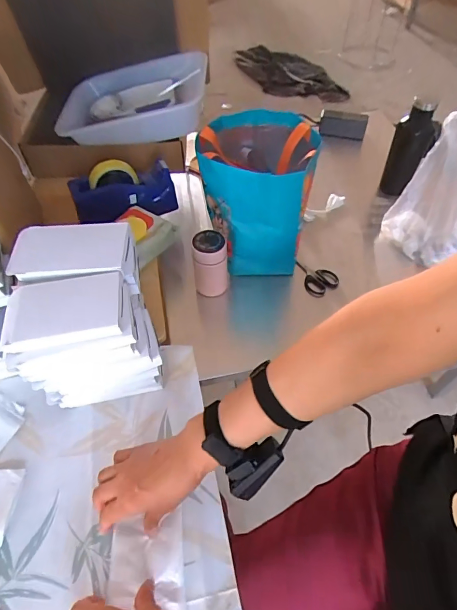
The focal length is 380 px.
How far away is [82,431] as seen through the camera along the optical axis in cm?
56.3

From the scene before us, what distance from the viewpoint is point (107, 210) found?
81.1cm

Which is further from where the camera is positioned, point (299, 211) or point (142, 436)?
point (299, 211)

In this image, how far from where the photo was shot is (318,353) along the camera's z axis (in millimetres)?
359

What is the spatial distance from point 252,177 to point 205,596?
0.577 m

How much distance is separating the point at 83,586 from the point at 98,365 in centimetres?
25.6

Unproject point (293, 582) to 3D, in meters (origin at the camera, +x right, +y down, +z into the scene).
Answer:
(0.074, 0.316, 0.438)

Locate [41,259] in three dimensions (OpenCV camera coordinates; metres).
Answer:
(-0.282, -0.068, 0.582)

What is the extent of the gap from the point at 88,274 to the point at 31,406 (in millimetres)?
236

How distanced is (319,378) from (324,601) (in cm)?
27.4

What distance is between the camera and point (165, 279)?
0.817 m

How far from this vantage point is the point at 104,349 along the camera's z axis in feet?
1.582

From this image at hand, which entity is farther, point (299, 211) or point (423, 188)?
point (423, 188)

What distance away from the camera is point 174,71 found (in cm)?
106.6

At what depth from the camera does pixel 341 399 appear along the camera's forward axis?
1.215 feet

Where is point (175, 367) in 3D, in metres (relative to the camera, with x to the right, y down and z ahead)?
(-0.086, 0.099, 0.616)

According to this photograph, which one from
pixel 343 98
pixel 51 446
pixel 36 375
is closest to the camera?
pixel 36 375

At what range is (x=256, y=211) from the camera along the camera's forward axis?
69.1 centimetres

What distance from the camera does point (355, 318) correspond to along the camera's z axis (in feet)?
1.150

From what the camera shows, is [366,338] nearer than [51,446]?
Yes

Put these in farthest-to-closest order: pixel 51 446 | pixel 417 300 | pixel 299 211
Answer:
pixel 299 211, pixel 51 446, pixel 417 300

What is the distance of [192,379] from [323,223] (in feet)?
1.751

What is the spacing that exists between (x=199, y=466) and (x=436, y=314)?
0.285m
